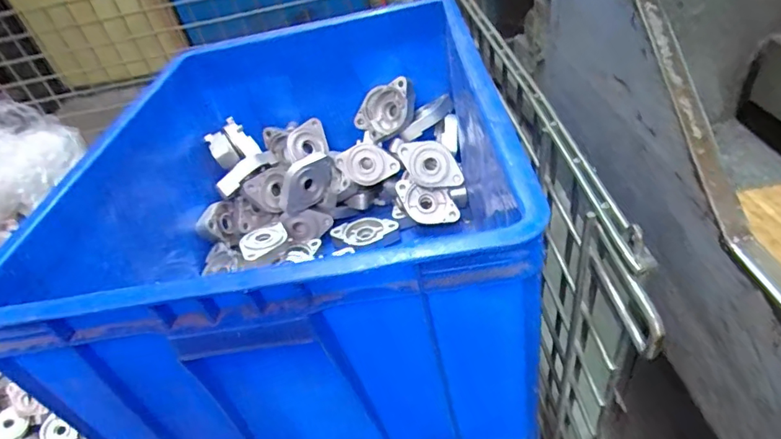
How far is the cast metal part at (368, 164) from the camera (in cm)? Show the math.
Edge pixels: (336, 164), (400, 164)
True span ≈ 10.0 cm
Apparent span = 400 - 336 = 64 px
Focal length ≈ 480 px
Depth = focal length · true span / apparent span = 480 · 10.0 / 64 = 75.0 cm
